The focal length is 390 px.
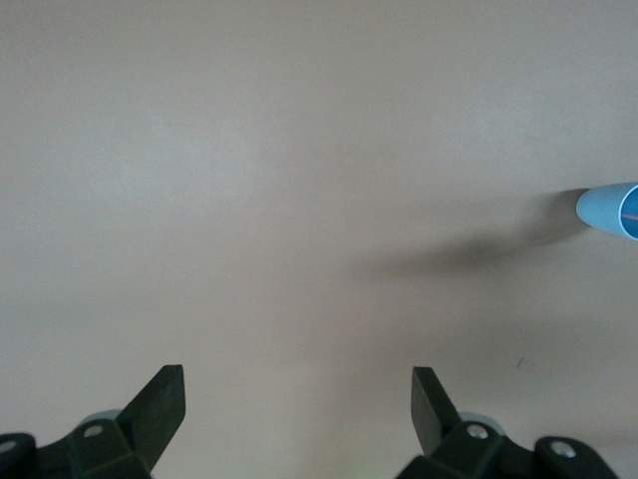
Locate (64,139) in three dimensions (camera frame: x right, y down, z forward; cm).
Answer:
(-38.6, -15.6, 57.3)

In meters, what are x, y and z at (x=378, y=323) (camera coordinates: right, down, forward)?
(0.090, 0.128, 0.620)

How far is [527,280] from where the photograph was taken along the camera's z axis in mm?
611

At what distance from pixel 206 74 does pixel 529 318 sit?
24.70 inches

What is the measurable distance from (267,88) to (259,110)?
33mm

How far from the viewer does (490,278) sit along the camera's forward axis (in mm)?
610

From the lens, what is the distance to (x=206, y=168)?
581mm

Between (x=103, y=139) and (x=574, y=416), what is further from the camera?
(x=574, y=416)

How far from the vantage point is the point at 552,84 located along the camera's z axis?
1.858 feet

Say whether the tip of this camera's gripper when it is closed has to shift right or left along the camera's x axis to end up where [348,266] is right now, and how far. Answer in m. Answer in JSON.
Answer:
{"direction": "right", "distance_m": 0.051}

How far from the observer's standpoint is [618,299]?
24.30 inches

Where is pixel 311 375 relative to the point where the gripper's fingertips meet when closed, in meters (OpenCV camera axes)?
(-0.007, 0.154, 0.469)

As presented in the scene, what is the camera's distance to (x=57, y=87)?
0.562m

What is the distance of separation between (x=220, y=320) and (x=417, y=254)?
0.328 m

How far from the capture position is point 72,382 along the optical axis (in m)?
0.632

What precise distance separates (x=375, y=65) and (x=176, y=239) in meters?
0.396

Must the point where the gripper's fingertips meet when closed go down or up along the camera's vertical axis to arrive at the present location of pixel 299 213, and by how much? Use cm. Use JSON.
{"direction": "up", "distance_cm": 10.9}

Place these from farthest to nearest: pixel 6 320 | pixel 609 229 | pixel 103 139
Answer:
pixel 6 320, pixel 103 139, pixel 609 229

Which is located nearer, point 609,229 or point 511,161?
point 609,229

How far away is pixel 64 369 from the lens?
62.9cm

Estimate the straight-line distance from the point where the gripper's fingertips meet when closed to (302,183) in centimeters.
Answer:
44.9

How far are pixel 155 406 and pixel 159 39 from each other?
1.900 ft

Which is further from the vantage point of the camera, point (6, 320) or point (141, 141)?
point (6, 320)

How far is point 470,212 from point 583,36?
29.6 cm

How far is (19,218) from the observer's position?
1.937 feet

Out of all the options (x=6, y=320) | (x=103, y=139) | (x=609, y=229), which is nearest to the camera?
(x=609, y=229)

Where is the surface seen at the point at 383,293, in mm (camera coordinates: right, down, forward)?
(97, 79, 613)
